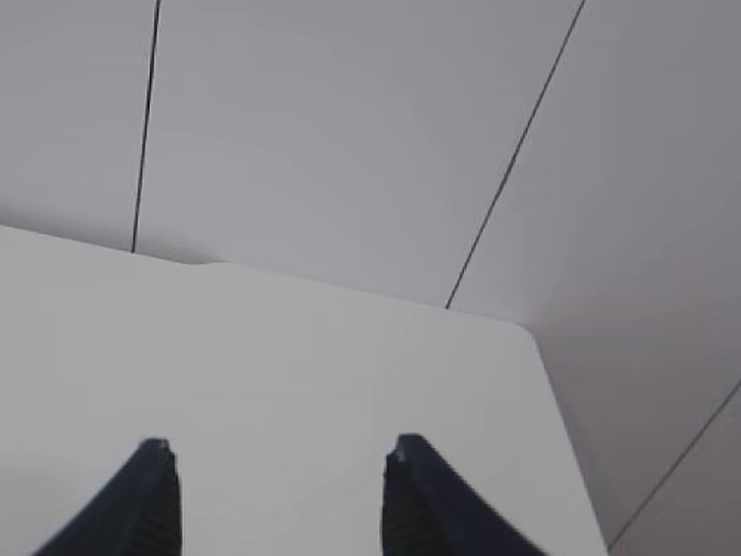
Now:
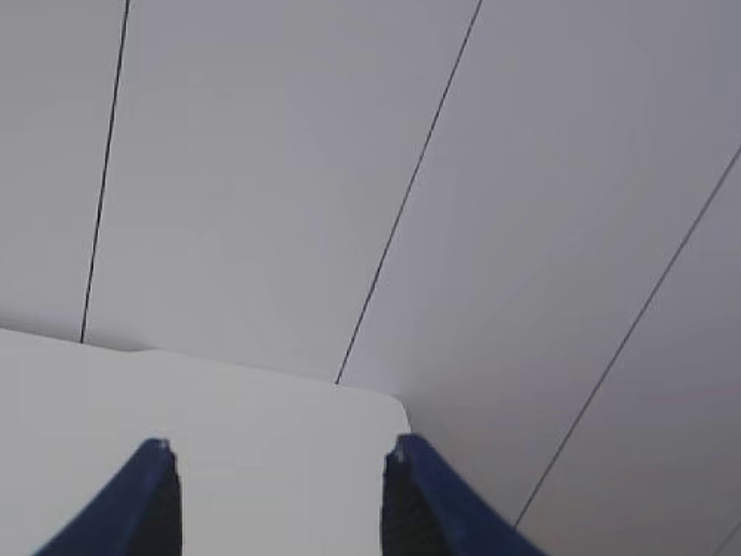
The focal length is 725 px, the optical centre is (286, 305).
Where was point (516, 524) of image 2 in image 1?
[661, 489]
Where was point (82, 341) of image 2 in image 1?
[133, 250]
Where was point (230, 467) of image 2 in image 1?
[315, 411]
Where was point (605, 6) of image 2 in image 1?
out of view
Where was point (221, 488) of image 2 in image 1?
[305, 437]
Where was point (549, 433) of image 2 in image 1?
[722, 379]
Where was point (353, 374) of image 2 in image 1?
[465, 298]
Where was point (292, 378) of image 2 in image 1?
[390, 302]
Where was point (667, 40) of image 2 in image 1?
out of view
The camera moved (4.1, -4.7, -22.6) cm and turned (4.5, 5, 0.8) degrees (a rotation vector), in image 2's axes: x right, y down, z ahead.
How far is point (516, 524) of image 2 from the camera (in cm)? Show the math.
Match in image 1: (661, 489)
Lens distortion: small
With the camera's turn undone = (661, 489) rotated by (-4.5, -5, -0.8) degrees = (594, 537)
Parallax in x = 594 - 516 = 78 px
Pixels from centre = 594 - 286 = 308 px
Depth = (focal length * move right - pixels from centre * move ahead) / parallax = (725 * 4.1 - 308 * (-22.6)) / 78 = (2972.5 - (-6960.8)) / 78 = 9933.3 / 78 = 127.3 cm
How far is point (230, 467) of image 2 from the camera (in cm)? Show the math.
Match in image 1: (315, 411)
Lens distortion: small
With the camera's turn undone = (315, 411) rotated by (-4.5, -5, -0.8) degrees = (254, 470)
Parallax in x = 254 - 230 = 24 px
Pixels from centre = 254 - 286 = -32 px
Depth = (focal length * move right - pixels from centre * move ahead) / parallax = (725 * 4.1 - (-32) * (-22.6)) / 24 = (2972.5 - 723.2) / 24 = 2249.3 / 24 = 93.7 cm
